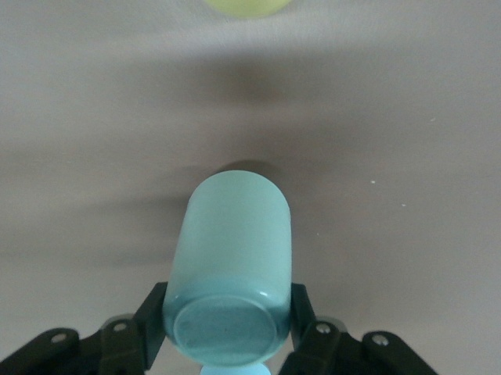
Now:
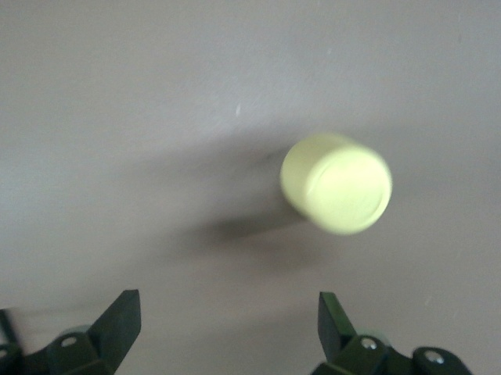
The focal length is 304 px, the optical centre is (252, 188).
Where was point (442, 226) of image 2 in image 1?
[419, 66]
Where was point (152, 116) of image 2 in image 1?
out of view
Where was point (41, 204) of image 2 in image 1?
out of view
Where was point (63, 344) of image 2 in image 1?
on the gripper
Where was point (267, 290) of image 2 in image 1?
[146, 131]
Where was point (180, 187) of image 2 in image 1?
out of view
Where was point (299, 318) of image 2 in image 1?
[191, 179]
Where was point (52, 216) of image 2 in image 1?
out of view
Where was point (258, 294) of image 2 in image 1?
[133, 135]
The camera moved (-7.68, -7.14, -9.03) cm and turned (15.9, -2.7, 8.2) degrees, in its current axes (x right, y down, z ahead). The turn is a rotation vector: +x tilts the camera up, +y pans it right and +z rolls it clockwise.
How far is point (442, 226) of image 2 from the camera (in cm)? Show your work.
Match in image 1: (419, 66)
Lens distortion: small
With the camera's turn undone = (419, 66) rotated by (-15.9, 2.7, -8.2) degrees = (412, 132)
Disparity in y = 132 - 226 = -94 px
Pixels from centre = 132 - 188 = -56 px
Depth = (focal length × move down - pixels from centre × move ahead) / disparity = (304 × (-7.14) - (-56) × (-9.03)) / (-94) = (-2170.56 - 505.68) / (-94) = -2676.24 / (-94) = 28.5 cm
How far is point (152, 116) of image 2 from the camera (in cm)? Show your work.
Match in image 1: out of view, so can't triangulate
Depth by eye ≈ 26.9 cm
